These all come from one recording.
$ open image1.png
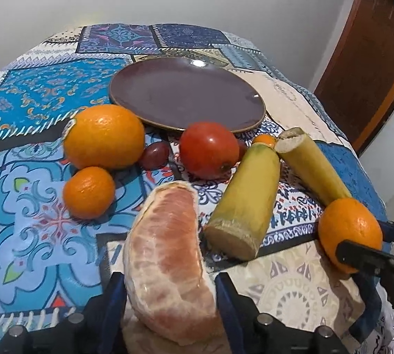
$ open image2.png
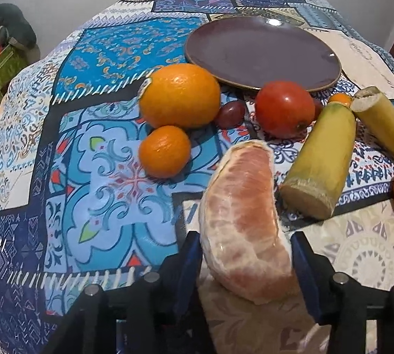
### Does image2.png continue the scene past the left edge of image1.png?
yes

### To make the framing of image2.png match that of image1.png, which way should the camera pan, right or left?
right

